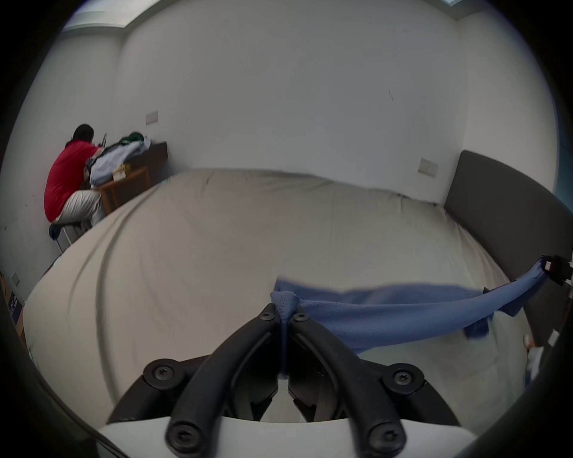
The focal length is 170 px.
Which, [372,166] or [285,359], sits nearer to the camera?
[285,359]

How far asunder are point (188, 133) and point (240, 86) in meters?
0.528

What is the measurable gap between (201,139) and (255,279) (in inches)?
45.69

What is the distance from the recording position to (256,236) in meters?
0.480

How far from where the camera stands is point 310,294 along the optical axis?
32.2 centimetres

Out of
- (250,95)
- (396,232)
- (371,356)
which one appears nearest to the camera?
(371,356)

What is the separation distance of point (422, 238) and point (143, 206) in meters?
1.201

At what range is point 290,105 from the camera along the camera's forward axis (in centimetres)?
84.6

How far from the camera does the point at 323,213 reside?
63.3cm

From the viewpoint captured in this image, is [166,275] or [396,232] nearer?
[166,275]

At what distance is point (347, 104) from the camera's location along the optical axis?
2.576 ft

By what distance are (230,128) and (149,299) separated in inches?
42.85

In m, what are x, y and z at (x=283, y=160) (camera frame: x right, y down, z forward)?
(-0.023, -0.451, 1.044)

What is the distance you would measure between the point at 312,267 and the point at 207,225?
34.8 centimetres

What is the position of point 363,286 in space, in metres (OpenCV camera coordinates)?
(0.176, 0.130, 0.348)

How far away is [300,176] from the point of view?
100.8 centimetres

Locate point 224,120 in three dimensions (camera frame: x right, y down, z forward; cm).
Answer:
(-41.8, -73.5, 93.9)

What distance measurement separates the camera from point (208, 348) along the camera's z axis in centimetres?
21.2

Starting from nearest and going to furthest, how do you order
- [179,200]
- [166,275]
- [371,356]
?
[371,356] < [166,275] < [179,200]

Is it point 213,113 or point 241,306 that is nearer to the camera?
point 241,306

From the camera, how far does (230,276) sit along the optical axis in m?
0.349

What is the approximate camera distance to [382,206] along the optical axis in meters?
0.772

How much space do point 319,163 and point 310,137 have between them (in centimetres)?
18.0
